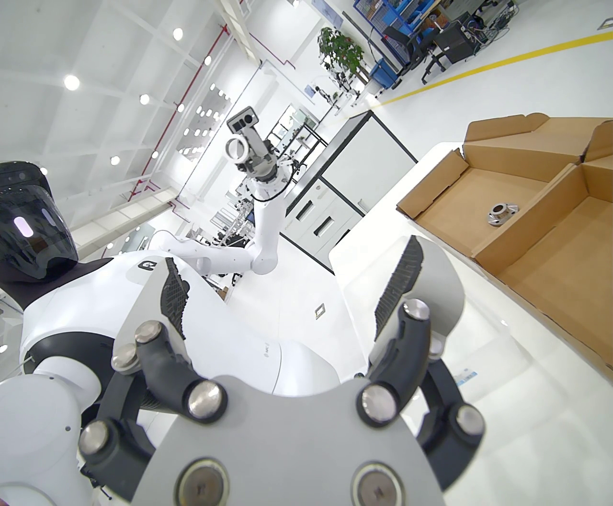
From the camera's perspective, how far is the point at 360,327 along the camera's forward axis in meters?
0.587

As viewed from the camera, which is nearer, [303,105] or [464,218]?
[464,218]

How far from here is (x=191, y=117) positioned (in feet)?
18.426

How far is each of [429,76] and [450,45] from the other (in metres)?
0.605

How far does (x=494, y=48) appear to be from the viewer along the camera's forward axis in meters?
2.263

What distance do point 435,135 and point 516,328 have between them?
2563 mm

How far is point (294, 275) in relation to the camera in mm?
3293

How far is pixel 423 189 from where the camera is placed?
2.080 feet

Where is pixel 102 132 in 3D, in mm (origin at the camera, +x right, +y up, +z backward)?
(-3591, 2124, -4139)

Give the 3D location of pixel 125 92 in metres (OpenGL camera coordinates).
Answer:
(-3.061, 2.765, -3.983)

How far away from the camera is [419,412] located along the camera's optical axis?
35.6cm

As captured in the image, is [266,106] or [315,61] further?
[266,106]

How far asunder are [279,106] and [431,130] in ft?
14.550

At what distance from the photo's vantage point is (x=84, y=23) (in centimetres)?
266.2

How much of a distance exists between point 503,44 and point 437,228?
3.216m

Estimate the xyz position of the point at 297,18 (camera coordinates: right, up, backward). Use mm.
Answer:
(48, 4810, -4604)

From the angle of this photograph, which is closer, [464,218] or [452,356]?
[452,356]

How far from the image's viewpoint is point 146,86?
431.4 cm

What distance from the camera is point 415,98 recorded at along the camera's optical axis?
3.332 meters

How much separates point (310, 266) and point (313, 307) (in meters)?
0.777

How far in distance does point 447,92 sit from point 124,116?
5.464 m

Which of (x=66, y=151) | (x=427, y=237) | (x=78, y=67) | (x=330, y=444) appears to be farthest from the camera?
(x=66, y=151)

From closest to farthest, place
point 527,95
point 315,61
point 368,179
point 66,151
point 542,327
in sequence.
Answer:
point 542,327 < point 368,179 < point 527,95 < point 66,151 < point 315,61
